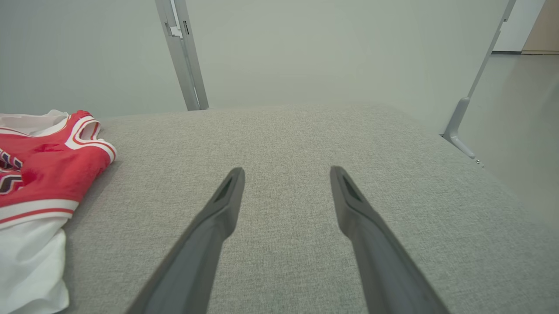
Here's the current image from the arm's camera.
the camera and pixel column 434, row 58 more than 130 centimetres apart? (Y/N)
Answer: N
What's the camera's distance to pixel column 75, row 54? I need it in centimetres.
Answer: 60.1 centimetres
Estimate depth: pixel column 330, row 216. I need it in centimetres.
Answer: 20.9 centimetres
Is pixel column 146, row 80 more than 160 centimetres from where the picture was taken? (Y/N)
Answer: N
Assess if pixel column 54, row 149 is at a larger distance from the camera than pixel column 126, row 61. (Y/N)
Answer: N
What is the distance between the camera and pixel column 104, row 210? I need it in centimetres.
Answer: 21.3 centimetres
What is the distance between pixel column 104, row 210 and pixel column 146, row 80, measured point to point? I need it in centimetres.
Answer: 58.8 centimetres
how far pixel column 75, row 54 from pixel column 126, row 61
I need it in centimetres.
Answer: 14.6 centimetres
